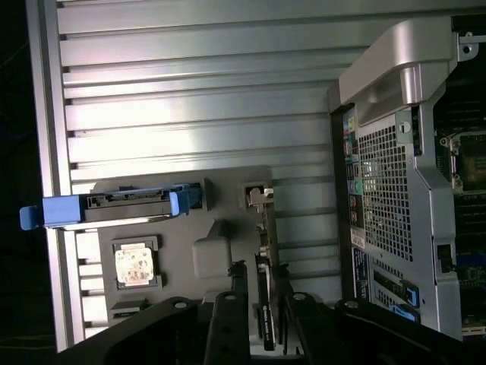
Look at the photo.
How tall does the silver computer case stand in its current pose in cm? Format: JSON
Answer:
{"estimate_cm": 16.8}
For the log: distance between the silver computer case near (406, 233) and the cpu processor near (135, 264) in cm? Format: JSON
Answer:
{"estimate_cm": 28.8}
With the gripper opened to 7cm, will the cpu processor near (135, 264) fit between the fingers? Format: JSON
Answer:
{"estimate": true}
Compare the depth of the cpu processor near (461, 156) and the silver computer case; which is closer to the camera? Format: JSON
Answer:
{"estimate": "silver computer case"}
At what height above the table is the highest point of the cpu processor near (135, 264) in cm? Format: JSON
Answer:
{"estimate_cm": 2.2}
